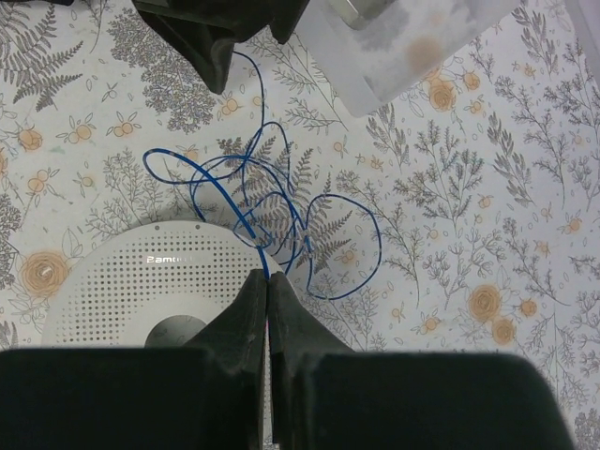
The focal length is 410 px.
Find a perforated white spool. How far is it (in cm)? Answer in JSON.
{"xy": [151, 280], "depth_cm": 30.4}
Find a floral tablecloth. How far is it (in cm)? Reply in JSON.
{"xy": [526, 233], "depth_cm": 43.8}
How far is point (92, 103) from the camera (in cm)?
35.3
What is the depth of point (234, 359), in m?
0.072
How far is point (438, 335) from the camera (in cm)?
42.5
